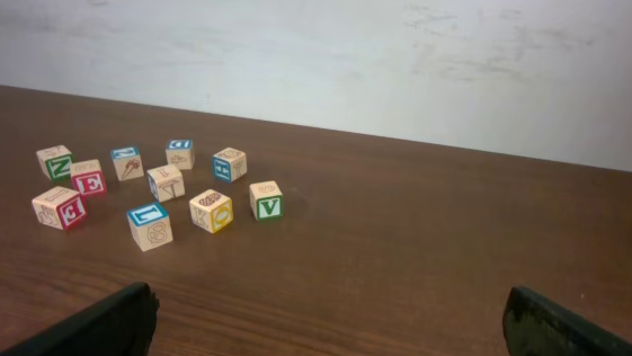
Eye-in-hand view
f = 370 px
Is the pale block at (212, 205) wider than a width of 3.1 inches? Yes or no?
no
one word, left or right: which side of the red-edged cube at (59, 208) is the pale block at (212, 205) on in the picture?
right
